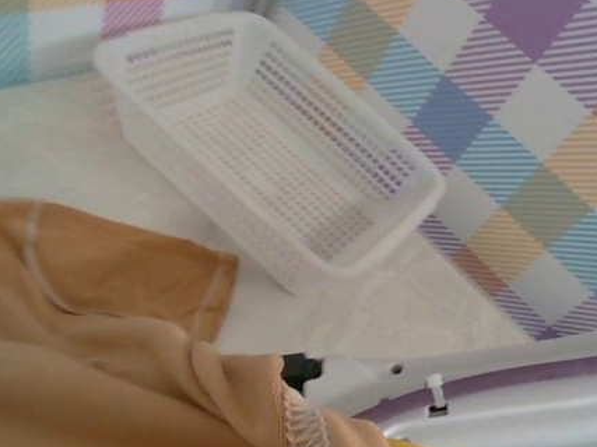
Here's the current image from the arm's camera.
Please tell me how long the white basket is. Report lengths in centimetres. 36 centimeters
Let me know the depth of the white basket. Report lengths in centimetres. 72 centimeters
